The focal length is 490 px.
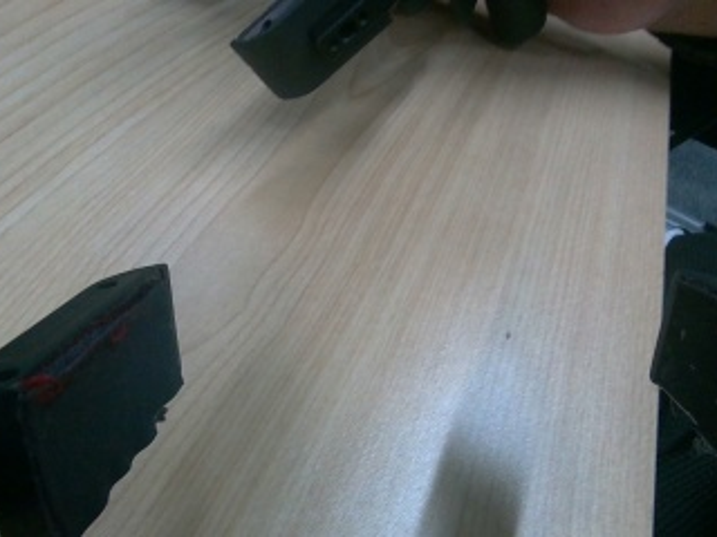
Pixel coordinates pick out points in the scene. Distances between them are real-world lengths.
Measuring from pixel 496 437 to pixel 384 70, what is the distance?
0.490 ft

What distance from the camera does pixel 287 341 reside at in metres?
0.125

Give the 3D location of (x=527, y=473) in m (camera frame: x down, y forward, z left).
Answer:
(0.050, 0.117, -0.041)

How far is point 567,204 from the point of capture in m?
0.176

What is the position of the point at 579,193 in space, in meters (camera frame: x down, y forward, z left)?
(-0.028, 0.181, -0.083)

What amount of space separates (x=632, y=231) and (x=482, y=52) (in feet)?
0.354

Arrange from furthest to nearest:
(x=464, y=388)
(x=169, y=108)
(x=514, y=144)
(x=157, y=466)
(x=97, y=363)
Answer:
(x=514, y=144) → (x=169, y=108) → (x=464, y=388) → (x=157, y=466) → (x=97, y=363)

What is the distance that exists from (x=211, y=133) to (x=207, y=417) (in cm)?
9.5

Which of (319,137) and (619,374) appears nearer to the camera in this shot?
(619,374)

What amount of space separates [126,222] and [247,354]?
0.172ft

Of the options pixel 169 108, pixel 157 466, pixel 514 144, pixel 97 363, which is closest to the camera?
pixel 97 363

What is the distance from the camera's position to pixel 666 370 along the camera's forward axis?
0.087 m

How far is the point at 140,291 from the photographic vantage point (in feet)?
0.242

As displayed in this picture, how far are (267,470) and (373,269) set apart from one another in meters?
0.062

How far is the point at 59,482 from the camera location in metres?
0.057

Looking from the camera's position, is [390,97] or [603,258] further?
[390,97]

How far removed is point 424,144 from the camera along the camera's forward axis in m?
0.179

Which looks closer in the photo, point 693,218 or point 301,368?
point 301,368

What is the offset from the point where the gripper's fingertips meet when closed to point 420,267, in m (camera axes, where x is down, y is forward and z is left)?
(-0.008, 0.033, -0.006)

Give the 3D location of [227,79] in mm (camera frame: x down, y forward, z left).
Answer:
(-69, 178, 48)

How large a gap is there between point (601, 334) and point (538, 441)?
0.044 metres

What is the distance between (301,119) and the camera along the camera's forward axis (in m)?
0.173

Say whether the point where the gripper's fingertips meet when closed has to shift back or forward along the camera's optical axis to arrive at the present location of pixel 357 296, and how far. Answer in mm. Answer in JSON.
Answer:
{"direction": "forward", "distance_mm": 23}

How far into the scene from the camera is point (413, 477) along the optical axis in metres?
0.112

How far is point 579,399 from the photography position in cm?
13.2

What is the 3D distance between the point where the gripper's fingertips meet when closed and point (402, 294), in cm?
2.7

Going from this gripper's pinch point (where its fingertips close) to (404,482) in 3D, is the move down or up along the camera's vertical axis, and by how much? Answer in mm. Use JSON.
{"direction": "down", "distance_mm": 41}
